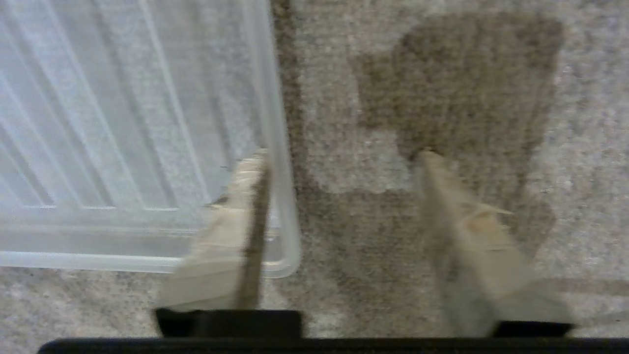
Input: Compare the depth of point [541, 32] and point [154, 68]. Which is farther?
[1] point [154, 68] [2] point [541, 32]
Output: 1
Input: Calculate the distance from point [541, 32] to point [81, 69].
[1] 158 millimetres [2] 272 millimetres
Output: 1
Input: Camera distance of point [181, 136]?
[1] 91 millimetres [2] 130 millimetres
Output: 2
